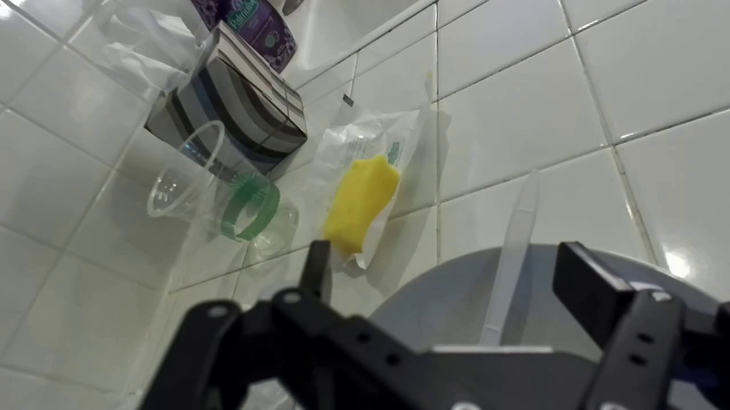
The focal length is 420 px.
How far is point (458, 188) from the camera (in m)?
0.30
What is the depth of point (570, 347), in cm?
19.3
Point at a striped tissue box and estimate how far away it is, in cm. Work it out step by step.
Location: (236, 93)
Edge pixels: (189, 79), (286, 155)
Size in pixels = sqrt((286 - 189)**2 + (155 - 79)**2) = 123 px
True size ~ 12.7 cm
Depth = focal length * true size / size in pixels = 420 * 12.7 / 123 = 43.4 cm
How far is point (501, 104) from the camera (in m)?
0.32
